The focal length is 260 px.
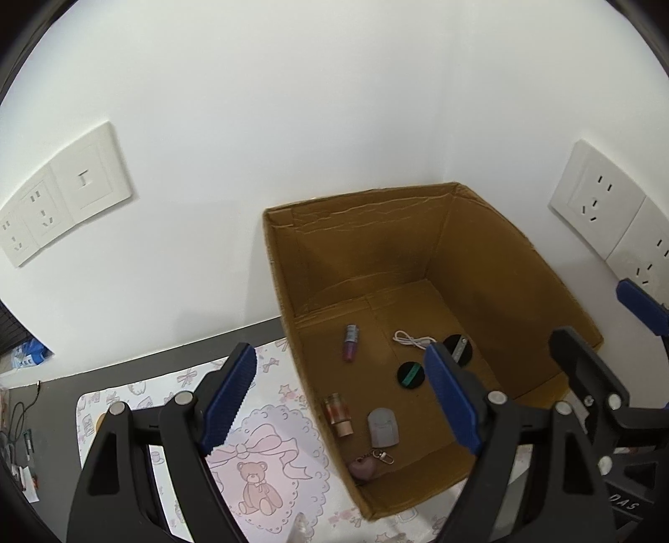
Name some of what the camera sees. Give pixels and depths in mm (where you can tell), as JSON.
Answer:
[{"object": "open cardboard box", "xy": [289, 300]}, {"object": "purple tube", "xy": [350, 343], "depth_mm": 369}, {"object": "grey tag", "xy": [383, 427], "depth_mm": 287}, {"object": "pink bottle", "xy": [338, 414], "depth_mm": 295}, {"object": "pink heart keychain", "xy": [364, 467], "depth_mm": 250}, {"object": "pink bear-print mat", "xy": [259, 451], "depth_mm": 283}]

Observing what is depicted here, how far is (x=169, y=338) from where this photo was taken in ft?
1.178

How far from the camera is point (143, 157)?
16.8 cm

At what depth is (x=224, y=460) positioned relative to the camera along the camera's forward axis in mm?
267

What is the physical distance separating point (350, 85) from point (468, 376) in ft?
0.852

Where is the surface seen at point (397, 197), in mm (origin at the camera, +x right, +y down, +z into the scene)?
(73, -102, 315)

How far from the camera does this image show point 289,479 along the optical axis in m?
0.259

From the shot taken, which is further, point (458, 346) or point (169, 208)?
point (458, 346)

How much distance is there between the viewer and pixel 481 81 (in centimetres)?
21.0

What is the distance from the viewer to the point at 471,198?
1.007 ft

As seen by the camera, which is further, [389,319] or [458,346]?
[389,319]

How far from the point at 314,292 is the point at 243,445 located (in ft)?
0.860

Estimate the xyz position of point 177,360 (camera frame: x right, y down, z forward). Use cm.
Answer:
(-28.4, 14.7, 36.4)

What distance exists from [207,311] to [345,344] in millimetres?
218

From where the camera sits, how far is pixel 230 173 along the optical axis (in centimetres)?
22.6

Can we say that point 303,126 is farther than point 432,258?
No

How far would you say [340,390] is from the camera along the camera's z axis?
336 mm

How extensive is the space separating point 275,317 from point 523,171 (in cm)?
42.9
